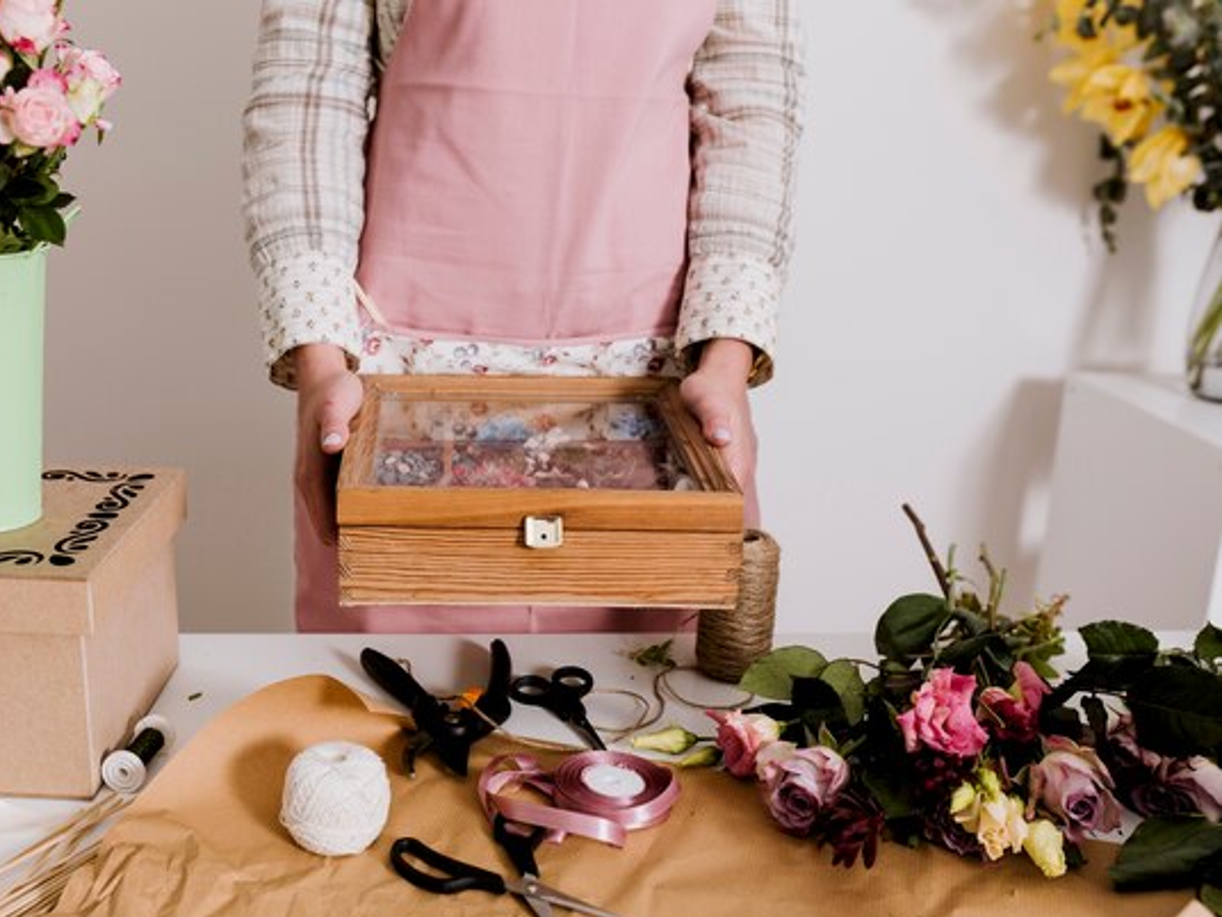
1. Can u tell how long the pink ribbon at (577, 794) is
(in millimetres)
116 mm
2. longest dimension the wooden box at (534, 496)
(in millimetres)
240 mm
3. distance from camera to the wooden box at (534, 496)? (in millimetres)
1178 mm
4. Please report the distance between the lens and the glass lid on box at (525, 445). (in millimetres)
1309 mm
